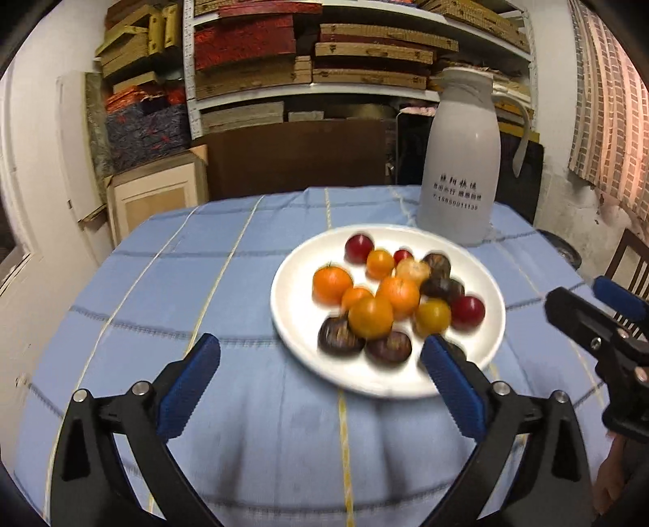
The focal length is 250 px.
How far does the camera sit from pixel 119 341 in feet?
0.753

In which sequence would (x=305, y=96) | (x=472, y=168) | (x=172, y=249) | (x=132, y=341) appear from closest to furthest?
(x=132, y=341) → (x=472, y=168) → (x=172, y=249) → (x=305, y=96)

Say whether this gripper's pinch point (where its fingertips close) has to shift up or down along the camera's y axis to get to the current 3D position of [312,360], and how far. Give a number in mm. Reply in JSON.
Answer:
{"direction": "down", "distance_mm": 38}

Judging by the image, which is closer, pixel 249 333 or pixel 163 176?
pixel 249 333

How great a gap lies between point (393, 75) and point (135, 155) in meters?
1.382

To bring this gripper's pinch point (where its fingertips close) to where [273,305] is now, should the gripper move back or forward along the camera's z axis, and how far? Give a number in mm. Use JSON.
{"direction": "forward", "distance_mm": 103}

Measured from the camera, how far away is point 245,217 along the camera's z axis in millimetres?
485

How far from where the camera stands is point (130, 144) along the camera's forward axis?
953mm

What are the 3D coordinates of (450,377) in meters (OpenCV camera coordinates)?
(0.050, 0.043, 0.081)

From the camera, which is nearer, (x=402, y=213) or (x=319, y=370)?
(x=319, y=370)

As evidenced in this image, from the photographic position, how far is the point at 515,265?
326mm

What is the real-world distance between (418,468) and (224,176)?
46.85 inches

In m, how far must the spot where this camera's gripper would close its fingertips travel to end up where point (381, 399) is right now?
0.109

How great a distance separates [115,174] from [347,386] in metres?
1.520

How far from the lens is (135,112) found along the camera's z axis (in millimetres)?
863

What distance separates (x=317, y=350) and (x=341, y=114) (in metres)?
1.136

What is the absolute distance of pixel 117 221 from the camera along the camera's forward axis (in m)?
1.003

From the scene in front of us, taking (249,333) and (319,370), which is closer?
(319,370)

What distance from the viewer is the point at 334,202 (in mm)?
523

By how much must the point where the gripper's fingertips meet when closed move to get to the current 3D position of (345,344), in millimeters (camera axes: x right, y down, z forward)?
(21, 31, 75)

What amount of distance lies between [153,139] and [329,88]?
3.065ft

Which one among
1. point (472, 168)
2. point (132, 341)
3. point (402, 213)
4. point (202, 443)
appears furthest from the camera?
point (402, 213)

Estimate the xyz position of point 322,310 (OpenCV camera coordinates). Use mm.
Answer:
(2, 47, 266)

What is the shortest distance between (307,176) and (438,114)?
82.9 cm

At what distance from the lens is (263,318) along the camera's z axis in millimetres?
268

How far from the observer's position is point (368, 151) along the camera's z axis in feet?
3.441

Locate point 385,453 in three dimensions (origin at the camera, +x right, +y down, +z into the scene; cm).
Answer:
(4.9, 14.3, 14.7)
